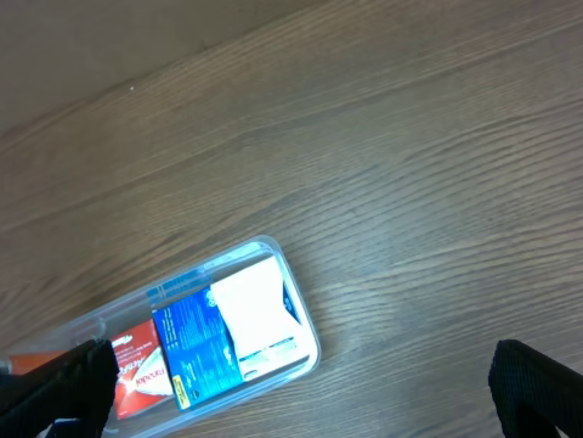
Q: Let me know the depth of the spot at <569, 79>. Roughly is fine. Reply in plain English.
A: 44 cm.
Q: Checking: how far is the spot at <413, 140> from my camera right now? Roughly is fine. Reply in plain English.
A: Looks like 47 cm.
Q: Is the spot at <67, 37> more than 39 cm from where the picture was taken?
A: Yes.
